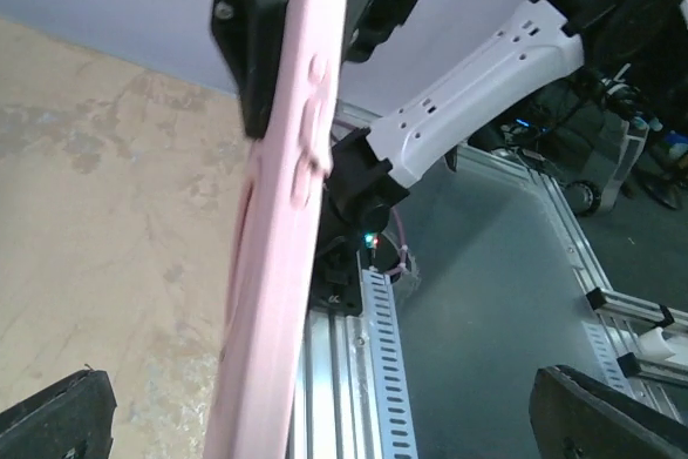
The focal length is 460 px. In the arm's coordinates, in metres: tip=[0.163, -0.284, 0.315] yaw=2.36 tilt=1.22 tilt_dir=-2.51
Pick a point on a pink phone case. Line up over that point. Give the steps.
Pink phone case: at (287, 162)
Spot straight below the gripper: below the picture
Gap right in the picture ≈ -0.018 m
Gap up in the picture ≈ 0.040 m
Picture right, in the arm's axes = (cos(yaw), sin(yaw)) = (cos(2.36), sin(2.36)) = (-0.710, 0.704)
Picture up, in the arm's axes = (-sin(yaw), cos(yaw)) = (-0.704, -0.710)
Move = gap right × picture right + gap up × picture up = -0.018 × (-0.710, 0.704) + 0.040 × (-0.704, -0.710) = (-0.015, -0.041) m
New position = tip + move = (0.163, -0.284) + (-0.015, -0.041) = (0.148, -0.325) m
Distance to move = √((-0.015)² + (-0.041)²) = 0.044 m
Lined up to begin with (within 0.02 m)? 0.044 ≥ 0.02, so no
